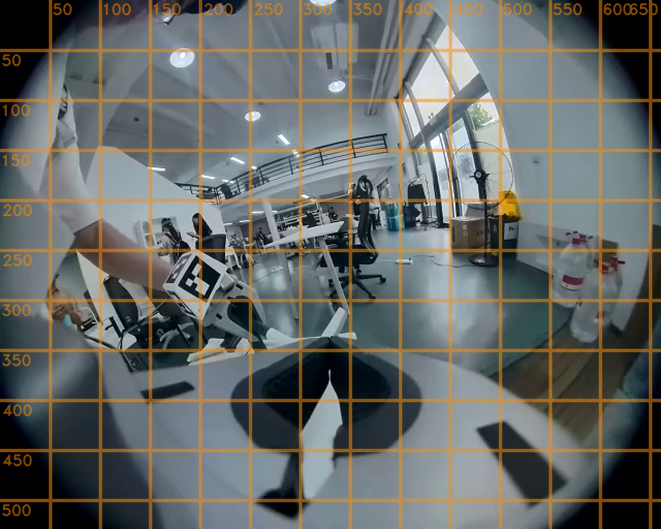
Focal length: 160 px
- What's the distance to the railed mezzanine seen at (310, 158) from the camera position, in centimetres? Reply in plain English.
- It's 510 cm away.
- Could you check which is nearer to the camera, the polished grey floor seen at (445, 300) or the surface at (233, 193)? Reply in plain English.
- The polished grey floor seen at (445, 300) is nearer.
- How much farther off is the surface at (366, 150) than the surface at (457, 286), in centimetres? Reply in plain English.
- Something like 349 cm.
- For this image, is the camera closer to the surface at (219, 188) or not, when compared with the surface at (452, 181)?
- no
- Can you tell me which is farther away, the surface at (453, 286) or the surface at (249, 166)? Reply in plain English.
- Looks like the surface at (249, 166).
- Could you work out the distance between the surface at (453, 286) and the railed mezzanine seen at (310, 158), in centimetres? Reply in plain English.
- roughly 592 cm
